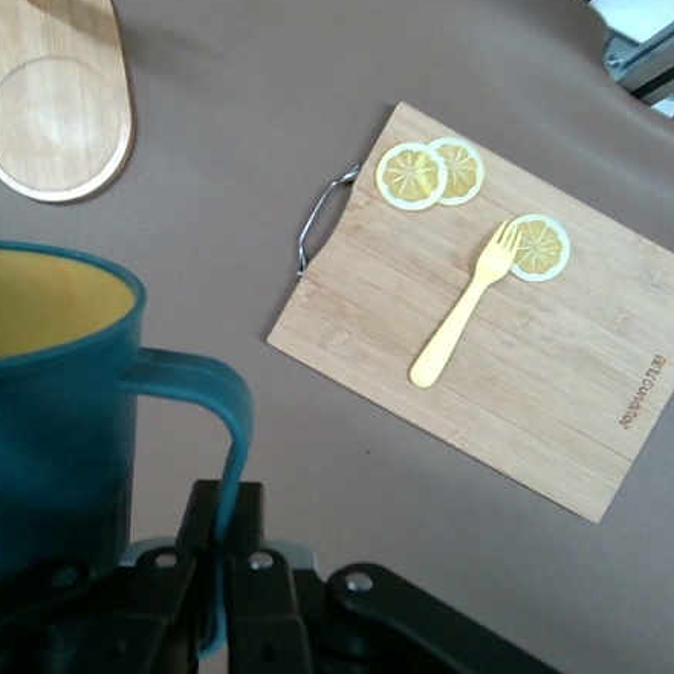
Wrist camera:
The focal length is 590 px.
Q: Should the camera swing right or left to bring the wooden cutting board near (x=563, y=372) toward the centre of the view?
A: Right.
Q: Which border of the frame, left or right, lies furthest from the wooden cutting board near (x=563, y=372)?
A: Left.
